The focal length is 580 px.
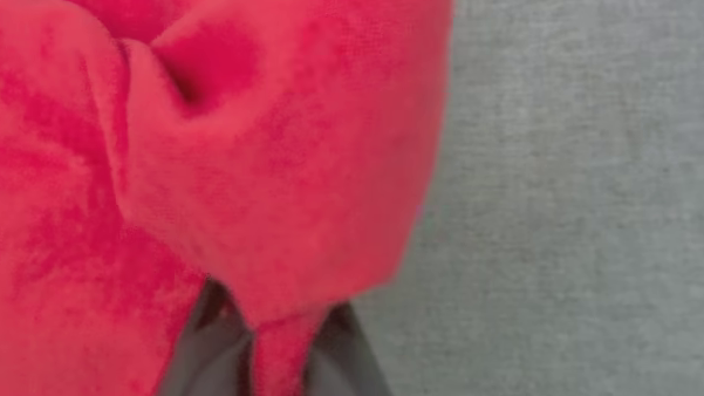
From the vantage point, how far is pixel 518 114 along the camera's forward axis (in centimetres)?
15.6

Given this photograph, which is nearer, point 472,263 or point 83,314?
point 83,314

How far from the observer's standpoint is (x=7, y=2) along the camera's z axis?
0.13 metres

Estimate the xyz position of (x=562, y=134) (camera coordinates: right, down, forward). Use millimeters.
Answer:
(53, -16, 155)

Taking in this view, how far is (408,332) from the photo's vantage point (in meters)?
0.15

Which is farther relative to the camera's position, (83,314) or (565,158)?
(565,158)

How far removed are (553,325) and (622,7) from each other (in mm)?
83

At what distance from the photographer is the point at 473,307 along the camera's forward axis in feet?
0.50

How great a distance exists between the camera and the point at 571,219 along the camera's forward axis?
0.505 ft

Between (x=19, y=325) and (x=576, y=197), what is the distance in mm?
143

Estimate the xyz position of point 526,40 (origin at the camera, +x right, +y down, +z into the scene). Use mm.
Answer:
(45, -41, 157)

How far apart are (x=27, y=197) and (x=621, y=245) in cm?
15.0

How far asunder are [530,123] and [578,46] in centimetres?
2.3

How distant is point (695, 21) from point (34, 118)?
6.58 inches

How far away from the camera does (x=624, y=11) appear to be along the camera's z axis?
157 millimetres

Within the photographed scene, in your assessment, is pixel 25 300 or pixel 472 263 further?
pixel 472 263

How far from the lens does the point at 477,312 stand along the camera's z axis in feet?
0.50

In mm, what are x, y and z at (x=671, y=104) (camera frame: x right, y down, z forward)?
(79, -23, 155)

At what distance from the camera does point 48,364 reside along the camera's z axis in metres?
0.13

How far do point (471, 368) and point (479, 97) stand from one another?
0.230 ft

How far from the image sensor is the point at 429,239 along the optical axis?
0.15 metres
